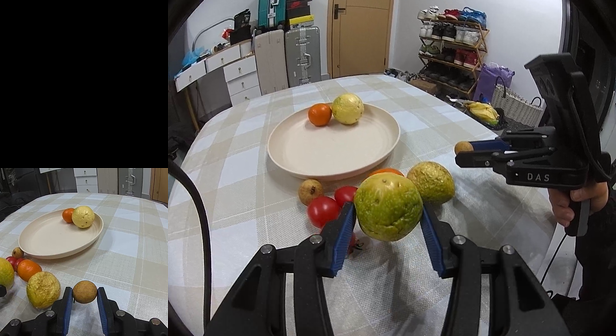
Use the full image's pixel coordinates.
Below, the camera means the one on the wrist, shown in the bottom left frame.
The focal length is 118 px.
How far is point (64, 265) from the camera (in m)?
0.215
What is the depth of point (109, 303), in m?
0.090
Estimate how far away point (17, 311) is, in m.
0.156
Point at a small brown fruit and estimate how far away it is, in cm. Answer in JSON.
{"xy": [84, 292], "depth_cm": 11.7}
